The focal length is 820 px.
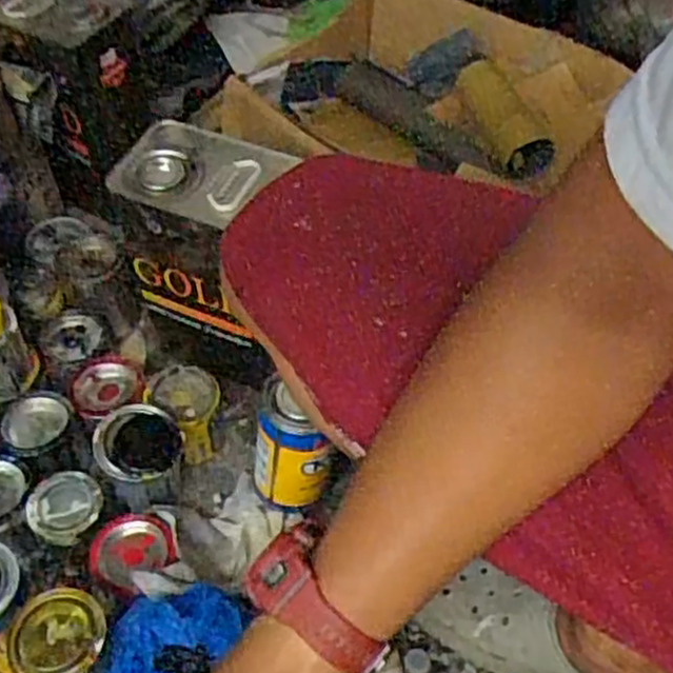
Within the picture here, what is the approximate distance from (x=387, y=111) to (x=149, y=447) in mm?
552

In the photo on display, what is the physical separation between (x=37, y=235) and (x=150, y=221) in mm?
260

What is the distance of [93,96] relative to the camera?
90.8 cm

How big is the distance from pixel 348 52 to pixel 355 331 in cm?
72.0

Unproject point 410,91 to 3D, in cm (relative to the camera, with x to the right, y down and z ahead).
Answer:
(9.1, -30.5, 103.9)

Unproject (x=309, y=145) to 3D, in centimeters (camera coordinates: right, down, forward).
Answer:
(-2.9, -19.5, 85.0)

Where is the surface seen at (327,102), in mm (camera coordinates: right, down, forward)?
(-12, -286, 1017)

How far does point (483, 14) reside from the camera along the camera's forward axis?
38.92 inches

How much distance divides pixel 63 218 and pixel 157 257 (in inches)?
9.31

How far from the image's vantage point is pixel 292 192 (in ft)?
1.420

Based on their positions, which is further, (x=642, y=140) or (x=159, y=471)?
(x=159, y=471)

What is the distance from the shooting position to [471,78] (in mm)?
930

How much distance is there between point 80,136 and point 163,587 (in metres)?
0.542

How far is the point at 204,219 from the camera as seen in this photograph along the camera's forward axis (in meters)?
0.695

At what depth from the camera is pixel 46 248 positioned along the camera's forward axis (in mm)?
912

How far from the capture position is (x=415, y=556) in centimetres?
36.6

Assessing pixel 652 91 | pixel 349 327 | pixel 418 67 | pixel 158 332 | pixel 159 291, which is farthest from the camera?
pixel 418 67

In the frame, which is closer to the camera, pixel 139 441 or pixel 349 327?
pixel 349 327

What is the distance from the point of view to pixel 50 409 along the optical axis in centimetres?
79.1

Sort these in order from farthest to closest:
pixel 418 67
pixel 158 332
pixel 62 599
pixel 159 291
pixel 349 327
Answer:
pixel 418 67 → pixel 158 332 → pixel 159 291 → pixel 62 599 → pixel 349 327

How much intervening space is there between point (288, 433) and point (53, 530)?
22.6cm

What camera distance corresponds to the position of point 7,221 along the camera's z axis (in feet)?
2.907

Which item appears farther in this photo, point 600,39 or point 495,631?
point 600,39
